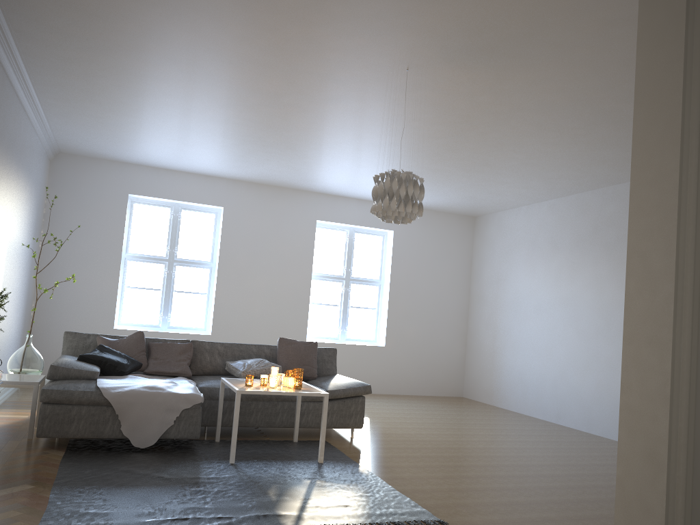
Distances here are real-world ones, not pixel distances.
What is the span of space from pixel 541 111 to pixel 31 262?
561cm

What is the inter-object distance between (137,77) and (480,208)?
17.8 feet

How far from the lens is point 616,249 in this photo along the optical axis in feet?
22.0

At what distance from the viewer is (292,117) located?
5.38 metres

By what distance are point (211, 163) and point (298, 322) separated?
8.18ft

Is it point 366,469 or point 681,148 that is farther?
point 366,469

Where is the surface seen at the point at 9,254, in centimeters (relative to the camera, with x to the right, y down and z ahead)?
(-308, -16, 549)

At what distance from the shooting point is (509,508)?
12.0ft

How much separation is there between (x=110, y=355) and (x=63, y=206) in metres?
3.26

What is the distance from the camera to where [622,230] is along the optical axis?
664cm

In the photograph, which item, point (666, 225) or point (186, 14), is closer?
point (666, 225)

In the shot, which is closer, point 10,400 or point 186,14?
point 186,14

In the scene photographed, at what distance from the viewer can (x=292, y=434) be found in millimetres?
5354

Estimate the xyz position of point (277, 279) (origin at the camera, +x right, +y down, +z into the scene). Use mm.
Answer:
(-992, 99, 8339)

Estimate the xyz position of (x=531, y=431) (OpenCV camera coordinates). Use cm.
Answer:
(198, 173, 661)

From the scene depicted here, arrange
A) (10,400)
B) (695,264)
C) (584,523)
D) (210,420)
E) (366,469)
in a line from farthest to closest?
(10,400)
(210,420)
(366,469)
(584,523)
(695,264)

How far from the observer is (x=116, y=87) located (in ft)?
16.3

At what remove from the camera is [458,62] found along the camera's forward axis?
3.98m

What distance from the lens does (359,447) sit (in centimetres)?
504

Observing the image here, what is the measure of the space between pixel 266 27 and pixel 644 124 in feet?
9.07

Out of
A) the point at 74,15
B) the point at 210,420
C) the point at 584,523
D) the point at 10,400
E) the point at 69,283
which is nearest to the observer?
the point at 584,523

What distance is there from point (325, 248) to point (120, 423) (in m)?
4.99

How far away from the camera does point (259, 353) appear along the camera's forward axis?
232 inches
